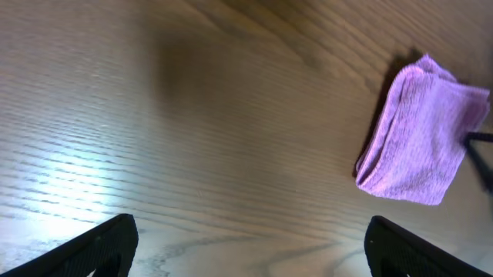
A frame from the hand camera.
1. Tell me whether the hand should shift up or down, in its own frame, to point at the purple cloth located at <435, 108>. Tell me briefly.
Move down.
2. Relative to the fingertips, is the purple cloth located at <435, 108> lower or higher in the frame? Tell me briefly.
The purple cloth located at <435, 108> is higher in the frame.
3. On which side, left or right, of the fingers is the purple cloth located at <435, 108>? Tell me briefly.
Right, judging by the image.
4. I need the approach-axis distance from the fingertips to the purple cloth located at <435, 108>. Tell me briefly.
0.204 m in the pointing direction.
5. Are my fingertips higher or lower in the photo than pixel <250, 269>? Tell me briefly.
In the photo, the fingertips appear higher than pixel <250, 269>.
